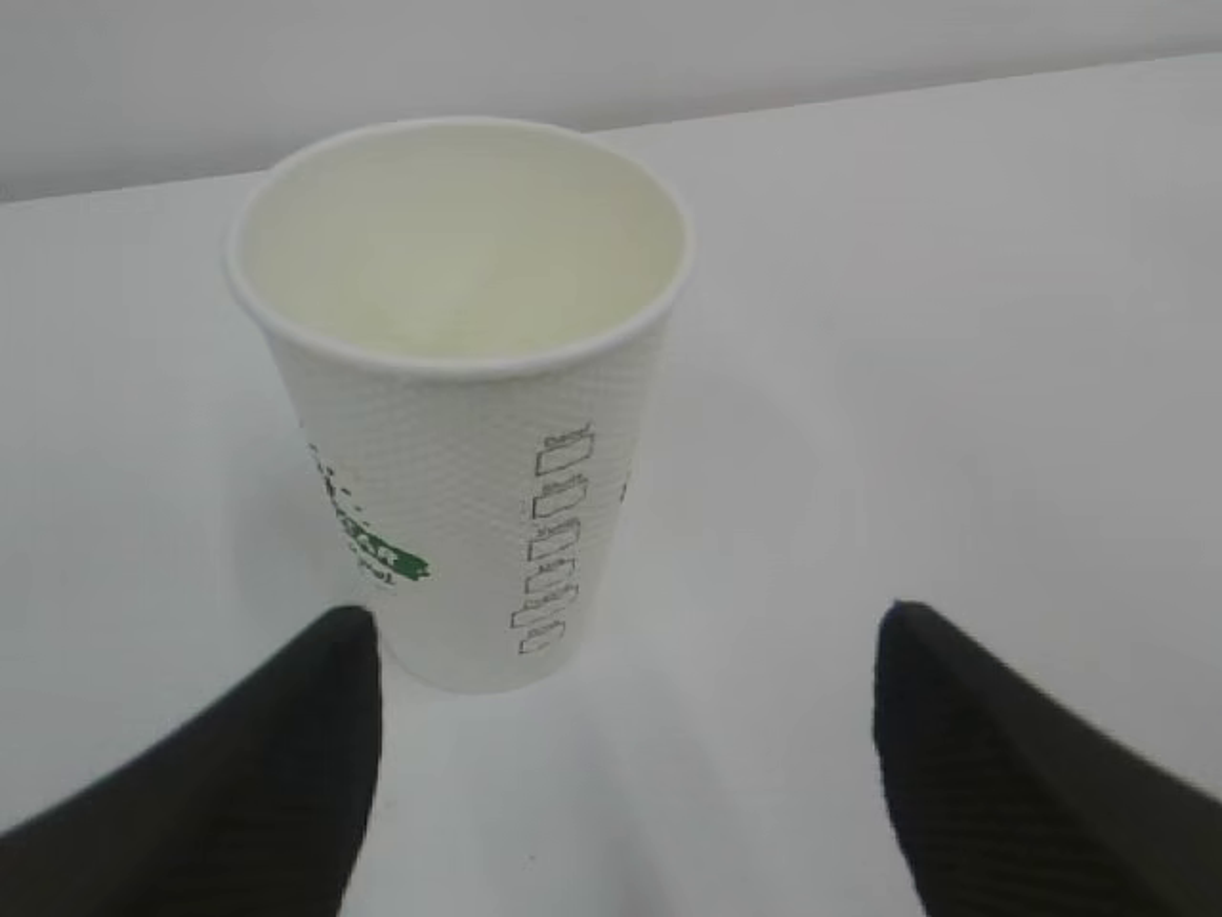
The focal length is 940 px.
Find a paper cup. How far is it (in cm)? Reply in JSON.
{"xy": [468, 383], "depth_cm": 14.6}
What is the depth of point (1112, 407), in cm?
33.3
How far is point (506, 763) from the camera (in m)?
0.22
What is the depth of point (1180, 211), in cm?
44.2
